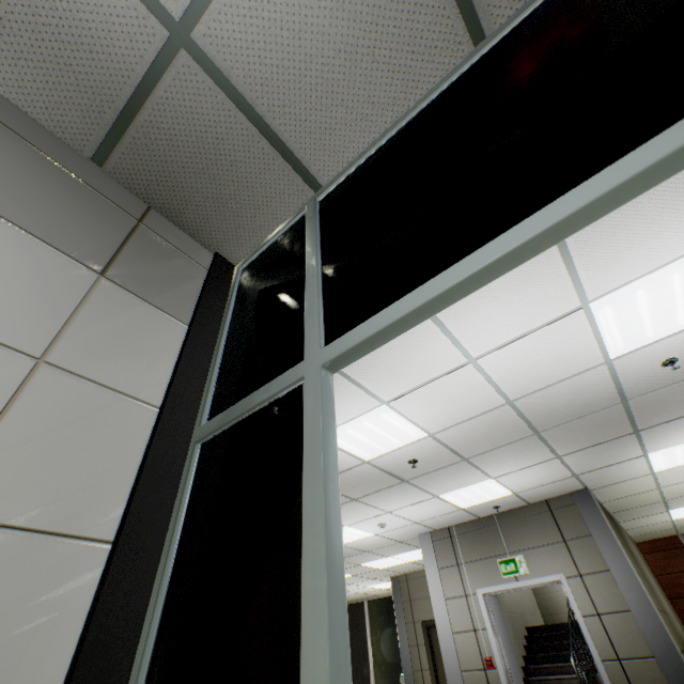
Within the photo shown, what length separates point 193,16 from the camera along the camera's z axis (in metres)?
1.45

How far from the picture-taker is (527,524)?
632 cm

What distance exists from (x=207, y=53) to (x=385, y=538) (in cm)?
837

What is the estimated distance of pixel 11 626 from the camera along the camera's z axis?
33.4 inches

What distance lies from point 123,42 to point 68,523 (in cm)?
190

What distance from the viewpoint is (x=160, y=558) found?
114cm

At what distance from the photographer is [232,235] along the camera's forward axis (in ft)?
7.07

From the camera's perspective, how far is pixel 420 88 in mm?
1668

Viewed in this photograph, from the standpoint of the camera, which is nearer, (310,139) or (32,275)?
(32,275)

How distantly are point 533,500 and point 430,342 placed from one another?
5256 millimetres

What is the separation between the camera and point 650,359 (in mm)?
3406

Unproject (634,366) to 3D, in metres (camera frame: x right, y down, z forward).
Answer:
(2.96, 0.24, 3.47)

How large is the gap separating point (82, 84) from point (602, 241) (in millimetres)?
3134

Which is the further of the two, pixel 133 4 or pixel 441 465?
pixel 441 465

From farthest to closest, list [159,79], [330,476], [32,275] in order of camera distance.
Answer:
1. [159,79]
2. [32,275]
3. [330,476]

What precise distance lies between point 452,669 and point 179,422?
7456 mm

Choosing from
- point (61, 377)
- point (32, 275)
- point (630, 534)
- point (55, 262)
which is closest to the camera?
point (61, 377)

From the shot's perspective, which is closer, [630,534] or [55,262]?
[55,262]

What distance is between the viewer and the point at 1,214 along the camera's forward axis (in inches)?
51.9

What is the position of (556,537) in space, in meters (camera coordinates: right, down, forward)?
(3.73, 3.40, 5.96)

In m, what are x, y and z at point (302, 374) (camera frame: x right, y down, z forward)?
(-0.13, 0.11, 1.15)

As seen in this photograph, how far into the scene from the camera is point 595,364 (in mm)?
3410

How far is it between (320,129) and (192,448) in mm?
1650
